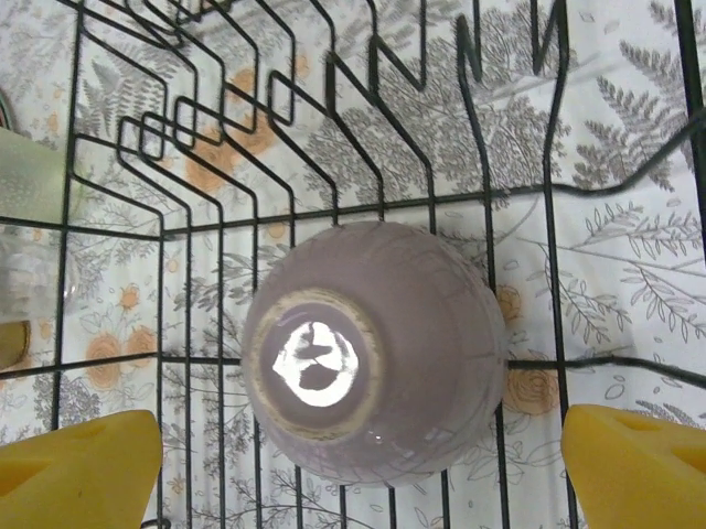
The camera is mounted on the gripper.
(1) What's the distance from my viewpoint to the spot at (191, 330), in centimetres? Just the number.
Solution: 29.1
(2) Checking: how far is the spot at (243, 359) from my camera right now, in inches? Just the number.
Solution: 6.5
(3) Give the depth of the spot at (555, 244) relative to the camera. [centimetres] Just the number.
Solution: 20.2
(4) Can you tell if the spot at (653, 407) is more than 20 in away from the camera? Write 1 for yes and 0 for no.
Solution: 0
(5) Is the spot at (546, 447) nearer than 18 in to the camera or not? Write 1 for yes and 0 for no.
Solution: 1
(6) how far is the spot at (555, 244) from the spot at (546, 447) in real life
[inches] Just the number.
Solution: 3.7
